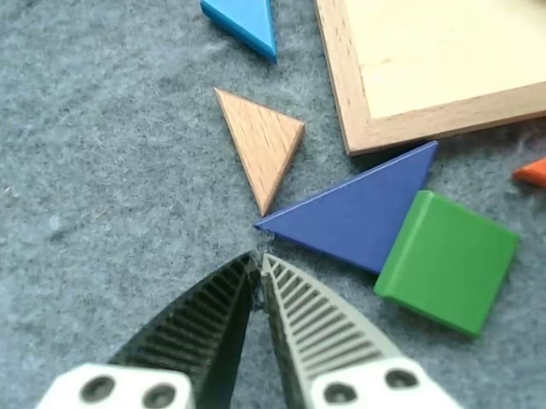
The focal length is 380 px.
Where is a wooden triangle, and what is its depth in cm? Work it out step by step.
Location: (265, 149)
Opposite edges: (237, 152), (304, 127)
Apparent size = √((304 - 237)² + (152 - 127)²) = 72 px
Actual size ≈ 2.4 cm
Depth = focal length · actual size / apparent size = 380 · 2.4 / 72 = 12.7 cm
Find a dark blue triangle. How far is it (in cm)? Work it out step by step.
Location: (363, 214)
Opposite edges: (345, 183), (383, 265)
Apparent size = √((383 - 345)² + (265 - 183)²) = 90 px
Actual size ≈ 2.9 cm
Depth = focal length · actual size / apparent size = 380 · 2.9 / 90 = 12.2 cm
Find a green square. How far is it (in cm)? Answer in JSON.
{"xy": [444, 260], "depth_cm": 11.8}
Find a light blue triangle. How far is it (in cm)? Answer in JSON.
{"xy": [248, 19], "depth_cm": 13.6}
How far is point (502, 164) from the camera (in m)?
0.132
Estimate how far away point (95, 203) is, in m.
0.143
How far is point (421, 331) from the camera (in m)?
0.130
